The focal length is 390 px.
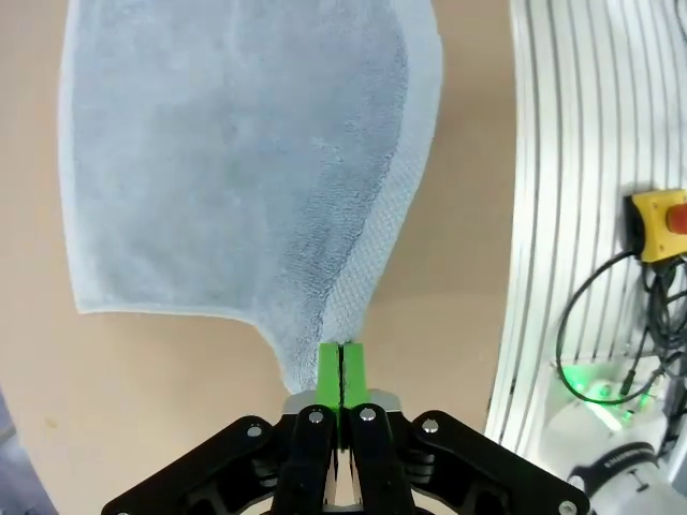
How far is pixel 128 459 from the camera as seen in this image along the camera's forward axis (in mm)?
365

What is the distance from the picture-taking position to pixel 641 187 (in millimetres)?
384

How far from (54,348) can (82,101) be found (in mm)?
258

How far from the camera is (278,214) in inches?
10.71

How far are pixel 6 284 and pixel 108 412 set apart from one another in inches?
7.44

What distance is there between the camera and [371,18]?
0.230 m

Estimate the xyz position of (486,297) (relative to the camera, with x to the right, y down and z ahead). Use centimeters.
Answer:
(11.2, 2.5, 28.9)

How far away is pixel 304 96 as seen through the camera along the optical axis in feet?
0.782

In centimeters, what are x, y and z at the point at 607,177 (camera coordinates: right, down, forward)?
(31.9, -10.6, 38.6)

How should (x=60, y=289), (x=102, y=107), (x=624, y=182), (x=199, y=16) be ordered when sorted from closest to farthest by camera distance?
(x=199, y=16), (x=102, y=107), (x=60, y=289), (x=624, y=182)

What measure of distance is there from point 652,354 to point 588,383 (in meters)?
0.105

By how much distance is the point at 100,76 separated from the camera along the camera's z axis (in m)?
0.264

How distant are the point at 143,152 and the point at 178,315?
0.140m

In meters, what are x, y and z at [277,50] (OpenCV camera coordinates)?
(-0.045, -0.147, 0.238)

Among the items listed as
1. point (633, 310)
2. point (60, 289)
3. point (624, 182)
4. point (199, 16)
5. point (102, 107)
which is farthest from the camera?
point (633, 310)

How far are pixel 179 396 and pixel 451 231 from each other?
28.3 centimetres

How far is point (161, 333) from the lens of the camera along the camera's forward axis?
318 millimetres

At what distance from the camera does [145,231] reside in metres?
0.295

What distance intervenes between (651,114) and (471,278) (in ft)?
1.213

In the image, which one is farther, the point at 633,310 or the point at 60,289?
the point at 633,310

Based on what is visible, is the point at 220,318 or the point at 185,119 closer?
the point at 185,119

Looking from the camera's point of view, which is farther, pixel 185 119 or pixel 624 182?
pixel 624 182

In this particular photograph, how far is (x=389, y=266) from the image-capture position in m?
0.289
